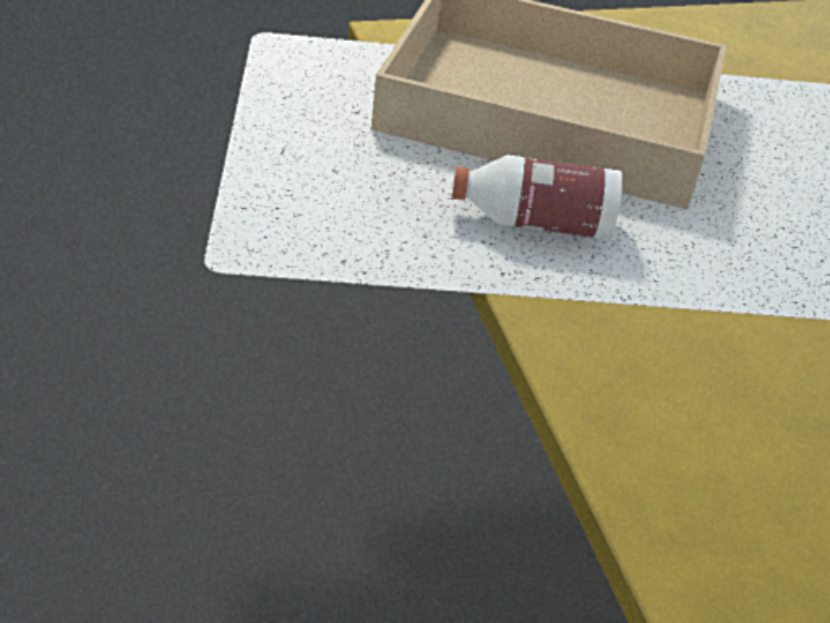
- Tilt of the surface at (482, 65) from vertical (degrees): 90 degrees
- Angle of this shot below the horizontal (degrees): 41 degrees
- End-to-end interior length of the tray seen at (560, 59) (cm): 31.5 cm
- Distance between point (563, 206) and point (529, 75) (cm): 29.7 cm
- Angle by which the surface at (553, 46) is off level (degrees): 89 degrees
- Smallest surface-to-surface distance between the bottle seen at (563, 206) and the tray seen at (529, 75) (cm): 3.9 cm
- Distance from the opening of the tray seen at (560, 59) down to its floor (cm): 5.8 cm
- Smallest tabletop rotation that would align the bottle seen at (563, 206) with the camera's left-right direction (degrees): 6 degrees
